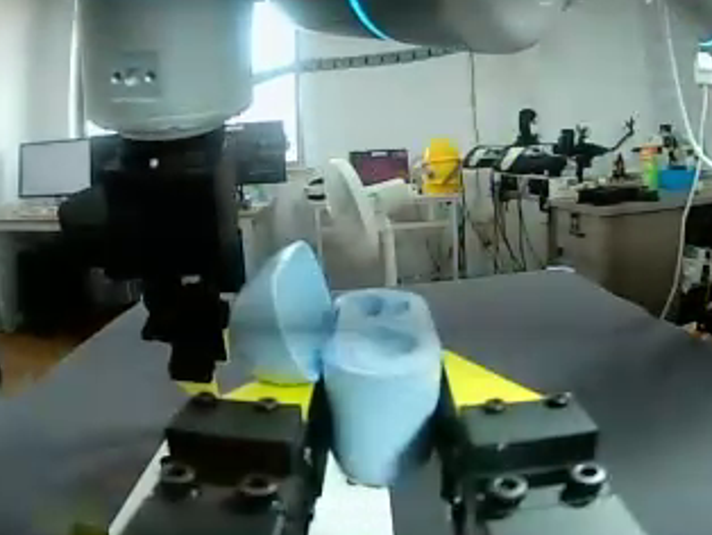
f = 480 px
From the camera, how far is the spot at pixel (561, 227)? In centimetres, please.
174.3 centimetres
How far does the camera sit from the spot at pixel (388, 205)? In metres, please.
1.482 metres
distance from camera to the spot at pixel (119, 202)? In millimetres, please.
235 millimetres
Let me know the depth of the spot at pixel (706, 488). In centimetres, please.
20.6 centimetres
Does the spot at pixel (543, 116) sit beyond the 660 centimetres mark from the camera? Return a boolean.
false
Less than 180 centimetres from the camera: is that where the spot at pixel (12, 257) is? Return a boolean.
false
